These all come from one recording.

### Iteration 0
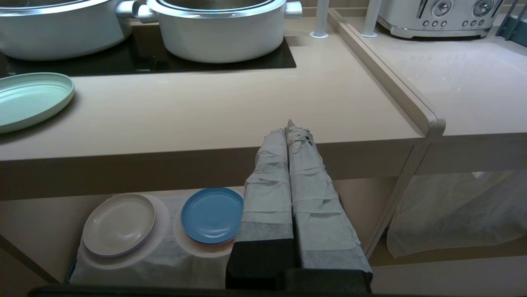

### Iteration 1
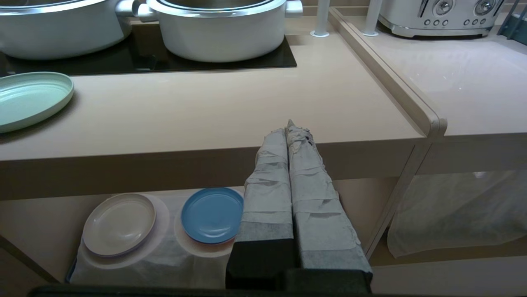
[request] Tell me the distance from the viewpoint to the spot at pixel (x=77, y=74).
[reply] The camera is 58.4 cm from the spot at pixel (x=77, y=74).
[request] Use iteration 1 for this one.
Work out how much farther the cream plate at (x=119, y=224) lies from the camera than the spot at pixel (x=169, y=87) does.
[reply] It's 22.2 cm deeper.
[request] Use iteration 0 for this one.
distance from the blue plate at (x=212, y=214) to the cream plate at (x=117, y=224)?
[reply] My estimate is 27.1 cm.
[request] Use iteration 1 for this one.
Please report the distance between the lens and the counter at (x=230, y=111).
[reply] I'd say 47.2 cm.
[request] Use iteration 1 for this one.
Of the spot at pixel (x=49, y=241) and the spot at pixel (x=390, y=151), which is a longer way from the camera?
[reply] The spot at pixel (x=49, y=241) sits farther back.
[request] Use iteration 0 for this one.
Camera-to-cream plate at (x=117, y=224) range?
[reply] 76.4 cm.
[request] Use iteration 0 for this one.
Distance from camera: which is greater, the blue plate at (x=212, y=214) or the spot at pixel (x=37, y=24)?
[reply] It's the blue plate at (x=212, y=214).
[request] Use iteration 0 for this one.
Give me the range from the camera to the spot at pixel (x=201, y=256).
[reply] Roughly 70.0 cm.
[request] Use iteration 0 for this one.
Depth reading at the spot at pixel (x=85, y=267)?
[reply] The depth is 69.4 cm.
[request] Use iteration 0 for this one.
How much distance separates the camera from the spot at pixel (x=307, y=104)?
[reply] I'd say 49.1 cm.
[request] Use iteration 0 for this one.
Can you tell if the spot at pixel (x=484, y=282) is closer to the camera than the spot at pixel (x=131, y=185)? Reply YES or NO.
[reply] NO
